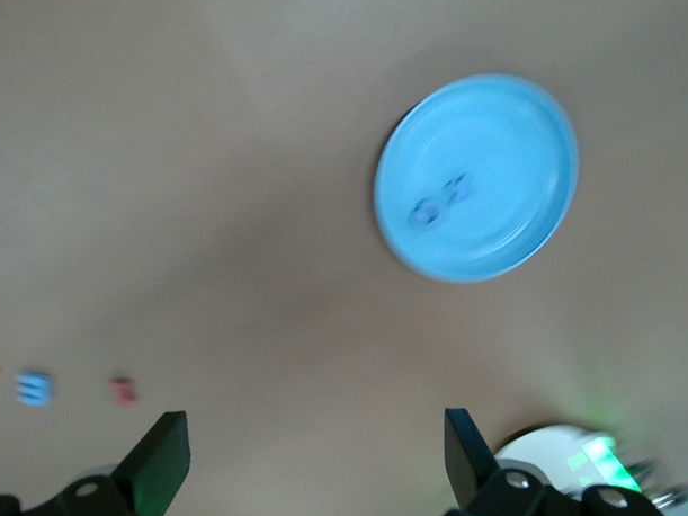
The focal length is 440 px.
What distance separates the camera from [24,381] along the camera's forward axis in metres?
0.47

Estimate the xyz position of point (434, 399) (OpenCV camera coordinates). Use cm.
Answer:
(11.1, 17.5, 53.6)

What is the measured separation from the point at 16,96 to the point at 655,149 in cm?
61.0

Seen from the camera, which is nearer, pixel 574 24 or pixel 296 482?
pixel 574 24

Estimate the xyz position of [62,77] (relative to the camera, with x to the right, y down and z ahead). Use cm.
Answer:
(-24.2, -15.5, 37.1)

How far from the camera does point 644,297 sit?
51.1cm

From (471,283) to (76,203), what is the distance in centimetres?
40.9

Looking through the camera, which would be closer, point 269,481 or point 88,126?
point 88,126

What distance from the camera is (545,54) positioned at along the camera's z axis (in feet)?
1.32

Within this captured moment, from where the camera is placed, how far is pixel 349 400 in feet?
1.72

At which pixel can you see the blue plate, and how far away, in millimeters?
(546, 122), 410 millimeters

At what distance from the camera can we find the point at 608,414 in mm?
574

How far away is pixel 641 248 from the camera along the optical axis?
48.6 centimetres

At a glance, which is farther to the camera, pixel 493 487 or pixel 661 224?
pixel 661 224

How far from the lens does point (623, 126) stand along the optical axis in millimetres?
434

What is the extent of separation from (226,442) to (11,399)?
24.1cm

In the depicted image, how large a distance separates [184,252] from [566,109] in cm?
40.4

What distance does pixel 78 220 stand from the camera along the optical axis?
16.38 inches
